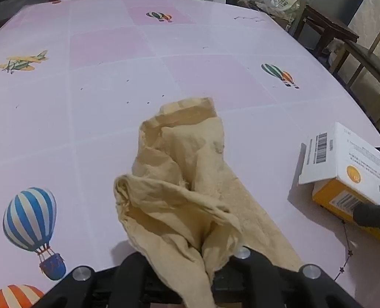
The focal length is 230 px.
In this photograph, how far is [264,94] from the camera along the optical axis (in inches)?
8.96

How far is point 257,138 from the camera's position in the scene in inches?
7.19

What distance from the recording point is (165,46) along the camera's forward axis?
255mm

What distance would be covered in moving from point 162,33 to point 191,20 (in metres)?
0.08

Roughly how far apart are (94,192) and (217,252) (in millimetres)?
88

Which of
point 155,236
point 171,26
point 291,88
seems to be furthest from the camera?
point 171,26

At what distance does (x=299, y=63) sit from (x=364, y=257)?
0.29 meters

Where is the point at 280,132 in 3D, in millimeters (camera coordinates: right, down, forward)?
(82, -20, 193)

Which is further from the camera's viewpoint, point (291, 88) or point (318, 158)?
point (291, 88)

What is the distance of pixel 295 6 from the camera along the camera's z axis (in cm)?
131.0

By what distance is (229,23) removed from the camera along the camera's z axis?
0.36 meters

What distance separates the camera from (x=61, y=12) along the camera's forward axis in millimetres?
310

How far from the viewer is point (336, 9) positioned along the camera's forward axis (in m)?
1.27

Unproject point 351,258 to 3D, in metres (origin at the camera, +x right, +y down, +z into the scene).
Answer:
(0.123, 0.080, 0.126)

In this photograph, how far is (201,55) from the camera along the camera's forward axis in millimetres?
253

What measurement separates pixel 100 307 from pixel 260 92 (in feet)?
0.76

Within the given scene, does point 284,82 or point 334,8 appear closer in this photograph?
point 284,82
